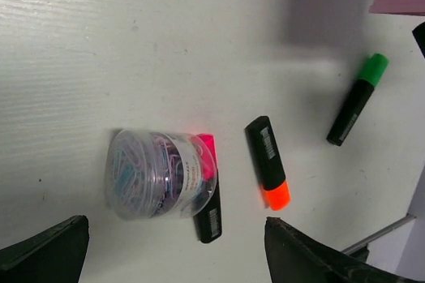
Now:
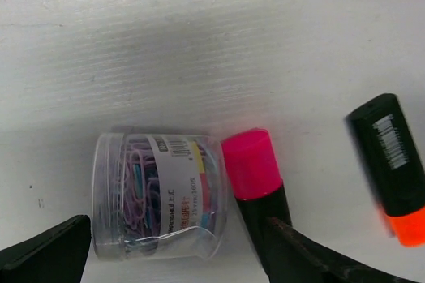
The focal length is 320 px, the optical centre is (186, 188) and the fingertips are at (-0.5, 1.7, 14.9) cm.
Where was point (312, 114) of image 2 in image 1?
[228, 126]
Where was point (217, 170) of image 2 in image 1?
[202, 153]
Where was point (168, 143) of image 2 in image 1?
[173, 135]
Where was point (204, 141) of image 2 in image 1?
[187, 136]
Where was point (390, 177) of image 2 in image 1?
[268, 164]
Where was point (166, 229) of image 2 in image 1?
[184, 187]
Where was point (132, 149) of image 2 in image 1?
[157, 137]
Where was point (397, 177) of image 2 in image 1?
[271, 164]
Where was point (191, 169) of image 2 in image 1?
[191, 150]
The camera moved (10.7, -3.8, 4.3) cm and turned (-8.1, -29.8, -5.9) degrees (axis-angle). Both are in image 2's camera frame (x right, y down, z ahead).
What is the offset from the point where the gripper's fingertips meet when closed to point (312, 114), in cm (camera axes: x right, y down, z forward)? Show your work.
In image 1: (228, 126)
Lens distortion: small
With the camera's turn undone = (228, 126) rotated by (8.1, 29.8, 5.9) degrees = (449, 70)
Shift in x = 449 - 312 = 137 px
Pixels from centre = 449 - 186 = 263 px
Depth = (focal length * move right - pixels from centre * move ahead) / shift = (320 * 10.7 - 263 * 4.3) / 137 = (3424 - 1130.9) / 137 = 2293.1 / 137 = 16.7 cm
Right of the camera = (x - centre x) * depth / focal length = (312 - 186) * 16.7 / 320 = 6.6 cm
Down from the camera = (y - centre y) * depth / focal length = (114 - 188) * 16.7 / 320 = -3.9 cm
Offset = (right, down, depth) - fingertips = (6.6, -3.9, 16.7) - (-0.5, 1.7, 14.9) = (7.1, -5.6, 1.8) cm
If I closed now, would that point be between the fingertips? no
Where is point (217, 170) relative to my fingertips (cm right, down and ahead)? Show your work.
In image 1: (202, 153)
Lens distortion: small
With the camera's turn undone = (202, 153) rotated by (8.1, 29.8, 5.9) degrees = (402, 106)
Shift in x = 402 - 217 = 185 px
Pixels from centre = 402 - 186 = 216 px
Depth = (focal length * move right - pixels from centre * move ahead) / shift = (320 * 10.7 - 216 * 4.3) / 185 = (3424 - 928.8) / 185 = 2495.2 / 185 = 13.5 cm
Right of the camera = (x - centre x) * depth / focal length = (217 - 186) * 13.5 / 320 = 1.3 cm
Down from the camera = (y - centre y) * depth / focal length = (170 - 188) * 13.5 / 320 = -0.8 cm
Offset = (right, down, depth) - fingertips = (1.3, -0.8, 13.5) - (-0.5, 1.7, 14.9) = (1.8, -2.5, -1.4) cm
If I closed now, would that point be between the fingertips? no
